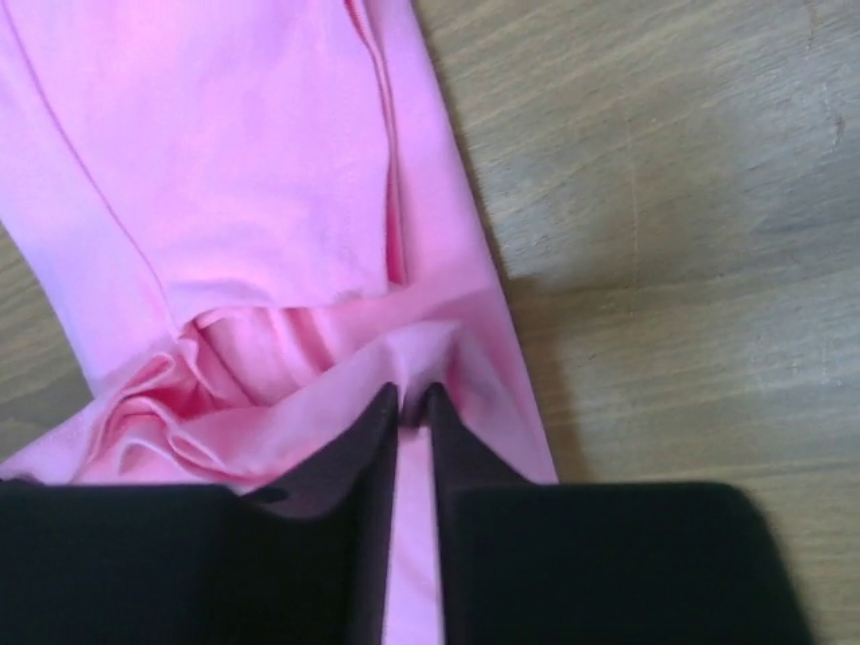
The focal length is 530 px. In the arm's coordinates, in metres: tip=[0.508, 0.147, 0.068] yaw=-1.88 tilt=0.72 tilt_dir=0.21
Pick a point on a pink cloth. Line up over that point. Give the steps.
Pink cloth: at (237, 207)
Where the gripper would land: (418, 390)
Gap right in the picture ~ -0.090 m
Gap up in the picture ~ 0.050 m
Picture right, in the arm's axes = (cos(yaw), sin(yaw)) = (cos(-1.88), sin(-1.88)) = (-0.304, -0.953)
Picture up, in the arm's axes = (-sin(yaw), cos(yaw)) = (0.953, -0.304)
Move = gap right * picture right + gap up * picture up = -0.090 * (-0.304, -0.953) + 0.050 * (0.953, -0.304) = (0.075, 0.071) m
Goal = tip + move = (0.508, 0.147) + (0.075, 0.071) = (0.583, 0.218) m
Length of the move = sqrt(0.075**2 + 0.071**2) = 0.103 m
Already lined up (within 0.02 m)? 0.103 >= 0.02, so no
